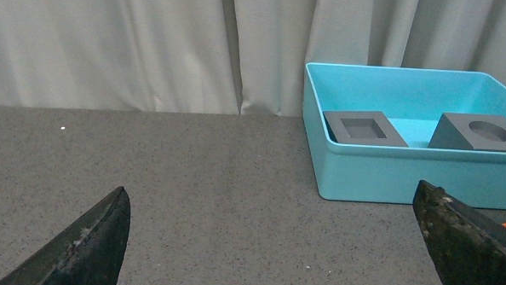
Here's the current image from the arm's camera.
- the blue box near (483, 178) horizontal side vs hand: right
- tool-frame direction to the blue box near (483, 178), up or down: down
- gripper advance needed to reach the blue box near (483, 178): 0.26 metres
